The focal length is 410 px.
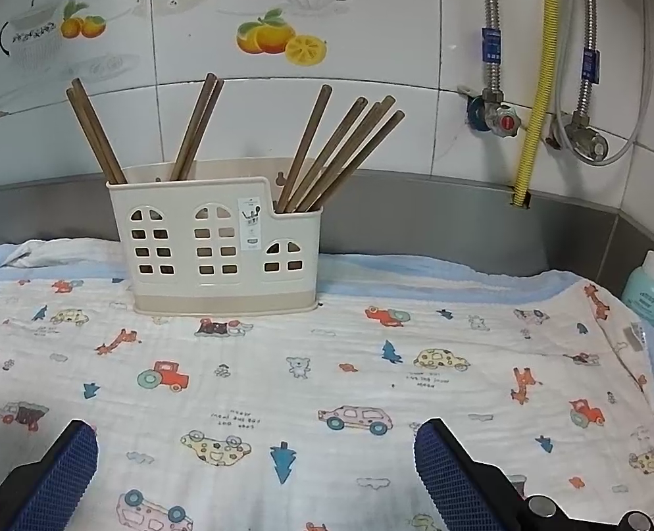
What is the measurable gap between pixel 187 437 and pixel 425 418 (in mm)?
182

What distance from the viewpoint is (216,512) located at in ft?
0.690

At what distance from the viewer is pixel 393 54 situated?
41.9cm

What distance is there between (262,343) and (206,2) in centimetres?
38.2

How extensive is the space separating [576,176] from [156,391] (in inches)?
22.64

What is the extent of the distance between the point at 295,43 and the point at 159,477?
0.442 metres

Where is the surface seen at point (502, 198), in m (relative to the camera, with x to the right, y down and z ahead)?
(0.224, -0.088, 0.477)

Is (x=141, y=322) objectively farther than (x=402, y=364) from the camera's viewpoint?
Yes

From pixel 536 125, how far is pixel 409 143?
170 millimetres

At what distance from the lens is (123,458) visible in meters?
0.235

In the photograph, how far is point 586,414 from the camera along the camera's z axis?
0.300 meters

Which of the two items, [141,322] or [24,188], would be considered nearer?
[141,322]

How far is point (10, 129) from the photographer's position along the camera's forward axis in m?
0.418

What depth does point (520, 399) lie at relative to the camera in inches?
12.46

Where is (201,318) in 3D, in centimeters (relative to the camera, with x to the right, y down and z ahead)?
(-12.5, 5.2, 38.5)

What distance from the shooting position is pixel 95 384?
0.292m

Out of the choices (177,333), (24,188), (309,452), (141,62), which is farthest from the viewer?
(24,188)

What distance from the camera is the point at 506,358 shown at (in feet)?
1.182

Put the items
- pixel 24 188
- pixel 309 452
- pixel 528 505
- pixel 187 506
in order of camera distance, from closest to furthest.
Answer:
1. pixel 528 505
2. pixel 187 506
3. pixel 309 452
4. pixel 24 188

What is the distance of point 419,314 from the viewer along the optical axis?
1.377 feet

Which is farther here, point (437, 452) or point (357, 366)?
point (357, 366)

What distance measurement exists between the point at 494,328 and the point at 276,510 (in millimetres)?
293

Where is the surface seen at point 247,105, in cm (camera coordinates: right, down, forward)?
(-8.6, -18.9, 44.2)
